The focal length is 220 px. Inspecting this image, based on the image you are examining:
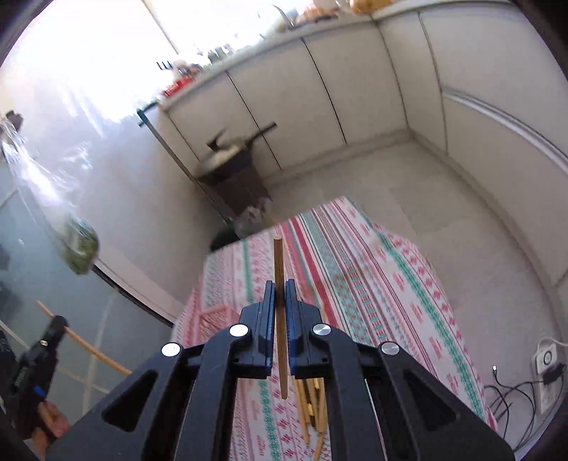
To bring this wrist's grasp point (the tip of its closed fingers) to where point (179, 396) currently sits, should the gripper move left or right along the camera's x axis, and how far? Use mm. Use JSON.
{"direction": "left", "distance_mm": 35}

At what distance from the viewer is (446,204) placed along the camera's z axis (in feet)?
2.241

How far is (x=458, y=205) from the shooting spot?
64.9cm

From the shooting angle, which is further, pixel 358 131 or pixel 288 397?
pixel 358 131

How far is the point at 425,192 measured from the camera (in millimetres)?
777

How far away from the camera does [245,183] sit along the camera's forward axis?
1.005m

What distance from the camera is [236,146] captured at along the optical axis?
2.975ft

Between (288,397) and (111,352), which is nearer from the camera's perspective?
(288,397)

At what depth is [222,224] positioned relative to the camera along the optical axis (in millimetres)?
1224

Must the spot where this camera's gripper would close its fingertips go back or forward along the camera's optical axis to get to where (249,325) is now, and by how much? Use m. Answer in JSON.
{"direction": "back", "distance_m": 0.040}

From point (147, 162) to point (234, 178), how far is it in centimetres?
40.5

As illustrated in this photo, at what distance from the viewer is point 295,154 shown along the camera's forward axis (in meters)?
1.171

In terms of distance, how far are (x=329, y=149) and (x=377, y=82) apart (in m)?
0.485

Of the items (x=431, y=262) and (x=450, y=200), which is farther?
(x=450, y=200)

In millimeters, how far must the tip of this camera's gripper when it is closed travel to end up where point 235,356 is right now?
62

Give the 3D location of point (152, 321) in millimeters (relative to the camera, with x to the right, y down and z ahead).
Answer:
(-355, 243, 501)

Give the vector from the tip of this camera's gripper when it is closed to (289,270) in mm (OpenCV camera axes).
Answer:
(20, 41, 344)

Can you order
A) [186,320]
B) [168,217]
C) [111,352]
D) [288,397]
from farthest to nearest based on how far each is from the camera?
[168,217]
[186,320]
[111,352]
[288,397]

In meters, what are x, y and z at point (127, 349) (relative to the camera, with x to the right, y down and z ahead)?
(-0.368, 0.278, 0.378)

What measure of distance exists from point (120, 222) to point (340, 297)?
68.5 centimetres

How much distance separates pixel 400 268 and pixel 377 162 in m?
0.882

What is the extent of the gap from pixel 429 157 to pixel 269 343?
1.214m

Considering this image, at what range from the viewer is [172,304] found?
57.6 cm

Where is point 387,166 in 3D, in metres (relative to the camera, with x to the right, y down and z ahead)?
(0.555, -0.355, 1.000)

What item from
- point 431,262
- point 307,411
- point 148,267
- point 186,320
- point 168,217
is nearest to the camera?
point 307,411

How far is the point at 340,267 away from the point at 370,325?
13.4 centimetres

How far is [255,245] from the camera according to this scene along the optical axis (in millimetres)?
583
